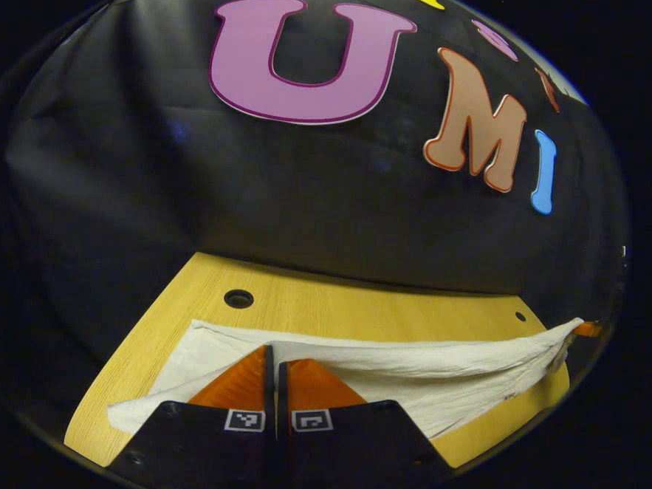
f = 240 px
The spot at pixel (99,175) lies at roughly 253 mm from the camera.
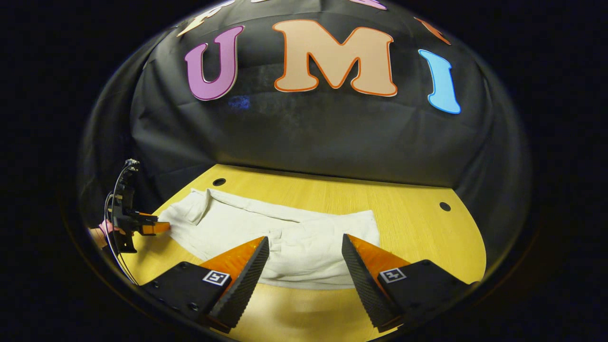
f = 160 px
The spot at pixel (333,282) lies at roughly 214 mm from the camera.
